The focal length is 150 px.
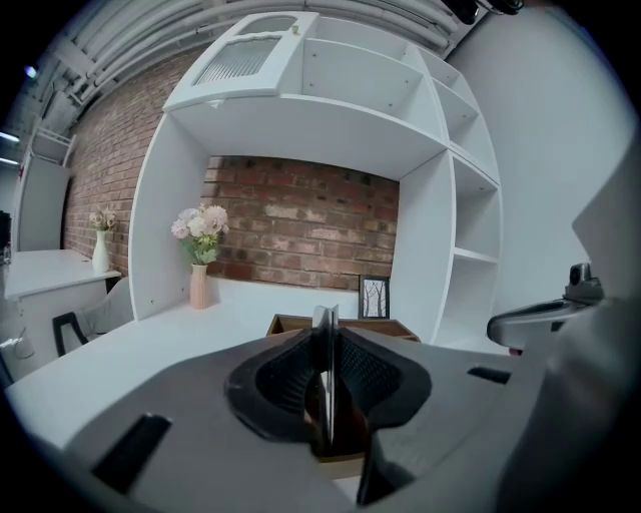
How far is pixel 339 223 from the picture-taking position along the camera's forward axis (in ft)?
1.810

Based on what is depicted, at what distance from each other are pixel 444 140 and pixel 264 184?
57.1 cm

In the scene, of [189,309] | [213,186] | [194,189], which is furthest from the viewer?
[213,186]

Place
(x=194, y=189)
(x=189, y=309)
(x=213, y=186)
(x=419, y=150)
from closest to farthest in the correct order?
(x=419, y=150) → (x=189, y=309) → (x=194, y=189) → (x=213, y=186)

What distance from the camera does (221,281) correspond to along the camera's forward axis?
44.4 centimetres

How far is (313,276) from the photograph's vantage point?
1.813ft

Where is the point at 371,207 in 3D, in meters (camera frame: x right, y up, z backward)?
(0.193, 0.187, -0.562)

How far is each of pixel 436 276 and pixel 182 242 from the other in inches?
24.91

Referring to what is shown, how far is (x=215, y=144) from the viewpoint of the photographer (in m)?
0.357

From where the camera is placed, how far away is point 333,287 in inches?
22.16

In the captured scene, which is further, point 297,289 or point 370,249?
point 370,249

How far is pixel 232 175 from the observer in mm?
493

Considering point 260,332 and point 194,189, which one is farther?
point 194,189

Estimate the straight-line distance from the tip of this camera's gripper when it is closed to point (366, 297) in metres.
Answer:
0.406

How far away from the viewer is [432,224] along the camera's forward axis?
1.096 feet

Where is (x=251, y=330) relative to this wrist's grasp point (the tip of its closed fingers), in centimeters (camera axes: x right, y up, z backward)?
(-18.1, -13.2, -22.4)

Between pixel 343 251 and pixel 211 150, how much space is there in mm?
595

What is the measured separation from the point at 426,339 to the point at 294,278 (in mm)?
447

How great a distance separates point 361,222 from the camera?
0.561 metres

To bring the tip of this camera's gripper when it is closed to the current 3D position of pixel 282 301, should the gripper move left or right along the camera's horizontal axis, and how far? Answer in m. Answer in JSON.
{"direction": "left", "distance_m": 0.132}

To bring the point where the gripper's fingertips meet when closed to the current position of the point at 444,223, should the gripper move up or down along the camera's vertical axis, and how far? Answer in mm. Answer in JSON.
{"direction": "up", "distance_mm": 128}

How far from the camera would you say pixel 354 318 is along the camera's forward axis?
478 mm

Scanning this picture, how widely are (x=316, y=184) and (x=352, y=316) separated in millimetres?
484

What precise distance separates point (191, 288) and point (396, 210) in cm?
77.3

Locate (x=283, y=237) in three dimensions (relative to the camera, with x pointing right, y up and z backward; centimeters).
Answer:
(-13.6, 6.4, -53.2)

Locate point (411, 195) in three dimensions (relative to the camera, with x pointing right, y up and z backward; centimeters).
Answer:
(28.3, 19.0, -42.1)
